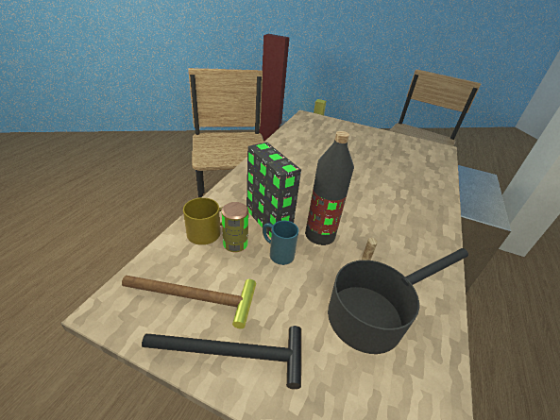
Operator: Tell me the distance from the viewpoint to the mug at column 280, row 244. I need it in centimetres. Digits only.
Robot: 75.2
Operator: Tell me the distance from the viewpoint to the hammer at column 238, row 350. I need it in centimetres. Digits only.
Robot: 58.9
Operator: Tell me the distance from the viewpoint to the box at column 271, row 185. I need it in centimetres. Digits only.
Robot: 77.4
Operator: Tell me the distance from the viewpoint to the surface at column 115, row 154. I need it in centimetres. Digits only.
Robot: 257.4
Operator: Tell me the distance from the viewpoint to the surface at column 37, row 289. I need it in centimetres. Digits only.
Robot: 153.4
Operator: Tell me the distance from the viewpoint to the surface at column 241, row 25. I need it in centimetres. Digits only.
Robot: 256.3
